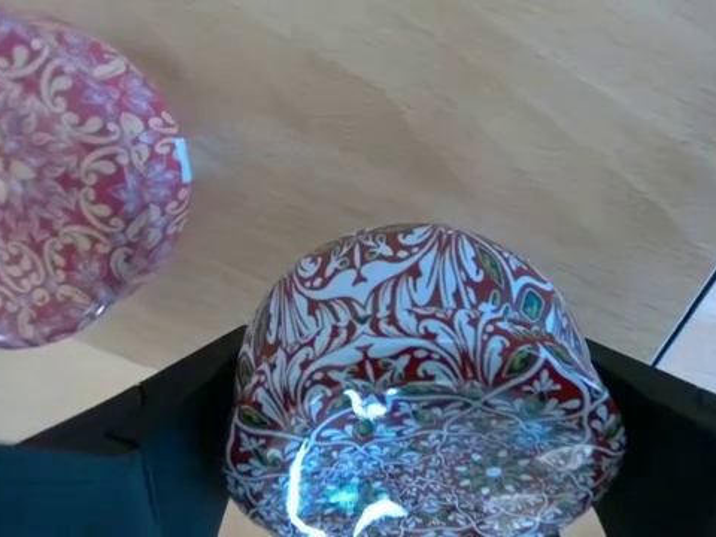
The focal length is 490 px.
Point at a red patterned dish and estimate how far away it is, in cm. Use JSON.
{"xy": [427, 422], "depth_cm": 7.1}
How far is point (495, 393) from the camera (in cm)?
6.8
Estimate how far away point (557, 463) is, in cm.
7.3
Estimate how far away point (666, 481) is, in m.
0.069
